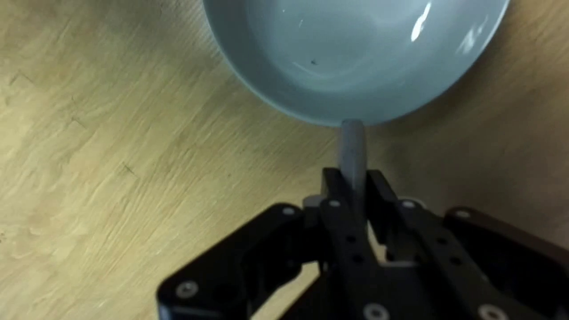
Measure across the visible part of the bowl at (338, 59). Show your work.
Real span ≈ 15.7 cm
Opposite edges: (229, 63), (472, 63)
Span in the image = 472 - 229 = 243 px
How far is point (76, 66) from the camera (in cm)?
29.3
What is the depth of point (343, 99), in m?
0.251
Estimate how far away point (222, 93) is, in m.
0.289
